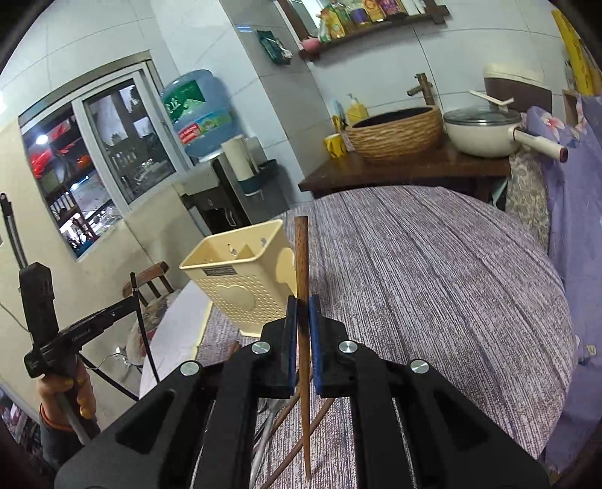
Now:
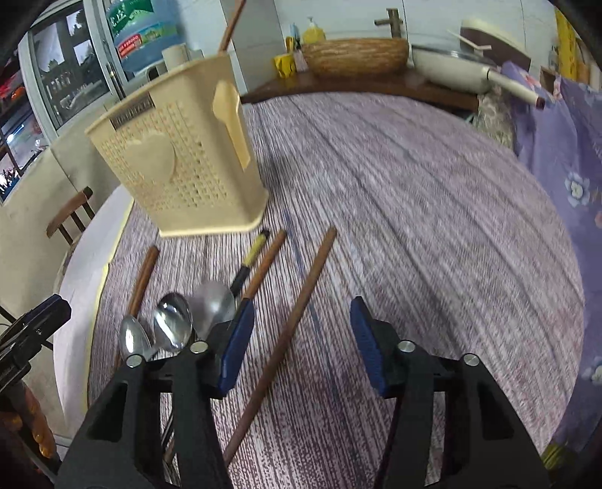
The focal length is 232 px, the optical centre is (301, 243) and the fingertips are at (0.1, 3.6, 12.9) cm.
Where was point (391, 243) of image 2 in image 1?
[399, 355]
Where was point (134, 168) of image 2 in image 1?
[223, 298]
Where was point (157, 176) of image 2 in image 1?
[240, 306]
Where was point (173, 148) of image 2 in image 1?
[252, 296]
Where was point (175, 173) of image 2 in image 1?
[254, 307]
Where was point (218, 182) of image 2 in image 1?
[284, 315]
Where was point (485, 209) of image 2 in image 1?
[485, 316]
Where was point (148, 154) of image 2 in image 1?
[233, 295]
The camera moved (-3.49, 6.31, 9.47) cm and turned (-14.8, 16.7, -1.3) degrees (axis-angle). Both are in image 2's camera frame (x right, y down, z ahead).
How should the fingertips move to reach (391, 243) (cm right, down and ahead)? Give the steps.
Same point in image 1: (399, 355)
Lens distortion: too large to triangulate
Depth ≈ 17.3 cm
Right of the camera ≈ 7.1 cm
Down from the camera ≈ 0.0 cm
Offset = (right, down, depth) − fingertips = (7.1, 0.0, 17.3) − (0.1, 3.6, 12.9) = (7.0, -3.6, 4.4) cm
Between the fingers? no
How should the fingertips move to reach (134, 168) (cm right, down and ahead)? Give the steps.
Same point in image 1: (223, 298)
Lens distortion: too large to triangulate
Depth ≈ 15.6 cm
Right of the camera ≈ -14.6 cm
Down from the camera ≈ -6.5 cm
Offset = (right, down, depth) − fingertips = (-14.6, -6.5, 15.6) − (0.1, 3.6, 12.9) = (-14.7, -10.1, 2.7) cm
Between the fingers? no
